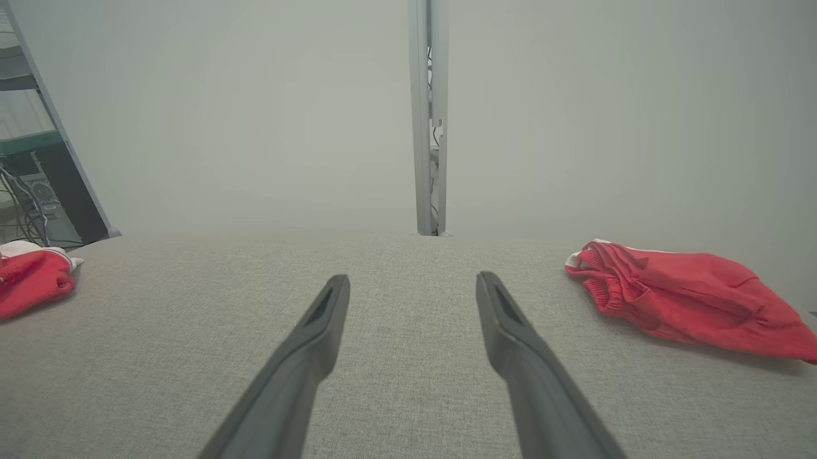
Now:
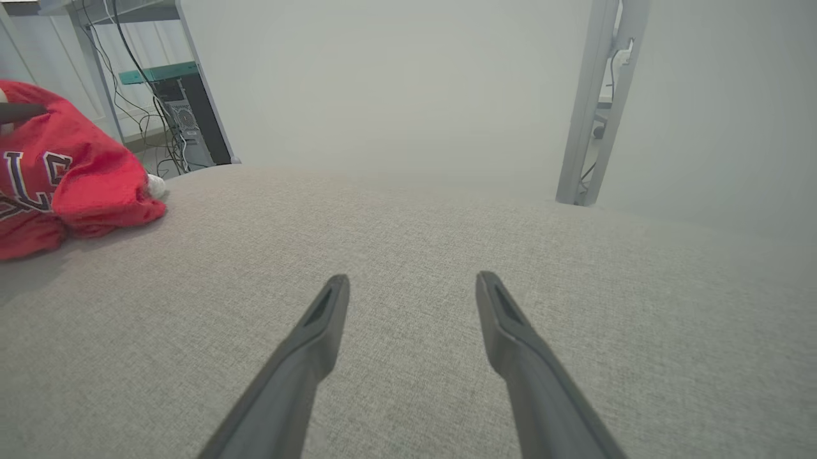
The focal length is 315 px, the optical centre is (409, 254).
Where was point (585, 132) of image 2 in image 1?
[426, 178]
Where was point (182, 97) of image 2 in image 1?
[37, 170]
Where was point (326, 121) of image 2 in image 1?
[213, 187]
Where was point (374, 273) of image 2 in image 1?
[273, 297]
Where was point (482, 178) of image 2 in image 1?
[360, 223]
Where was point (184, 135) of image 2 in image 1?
[40, 210]
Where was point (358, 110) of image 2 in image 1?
[243, 176]
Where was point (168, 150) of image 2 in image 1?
[21, 229]
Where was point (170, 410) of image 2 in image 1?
[140, 401]
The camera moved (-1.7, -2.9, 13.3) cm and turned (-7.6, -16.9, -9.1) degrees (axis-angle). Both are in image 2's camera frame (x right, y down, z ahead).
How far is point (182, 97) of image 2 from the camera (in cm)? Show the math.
In image 1: (37, 170)
Lens distortion: too large to triangulate
Depth by eye ≈ 129.0 cm
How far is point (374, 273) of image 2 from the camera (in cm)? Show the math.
In image 1: (273, 297)
Lens distortion: small
With the camera's turn undone = (273, 297) rotated by (7.6, 16.9, 9.1) degrees = (372, 240)
Parallax in y = 240 − 273 = -33 px
Pixels from centre = 240 − 254 = -14 px
Depth = (focal length × move down − pixels from centre × move ahead) ÷ parallax = (315 × (-2.9) − (-14) × 13.3) ÷ (-33) = (-913.5 − (-186.2)) ÷ (-33) = -727.3 ÷ (-33) = 22.0 cm
